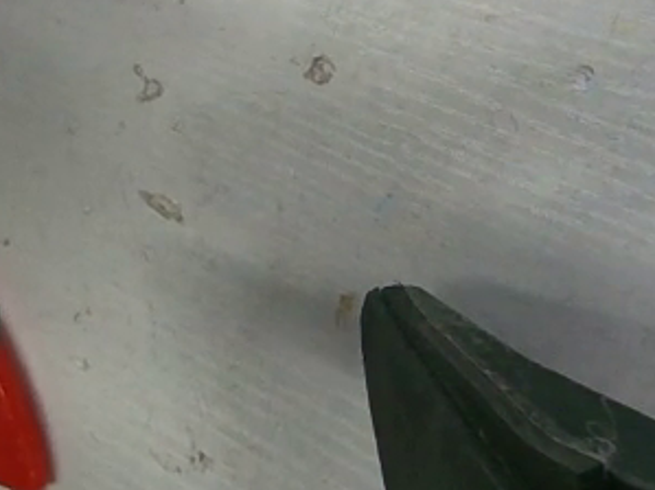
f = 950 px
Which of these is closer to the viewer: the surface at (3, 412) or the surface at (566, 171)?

surface at (566, 171)

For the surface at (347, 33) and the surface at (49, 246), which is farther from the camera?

surface at (49, 246)

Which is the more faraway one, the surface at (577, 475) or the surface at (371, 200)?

surface at (371, 200)

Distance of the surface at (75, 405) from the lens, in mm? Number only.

213

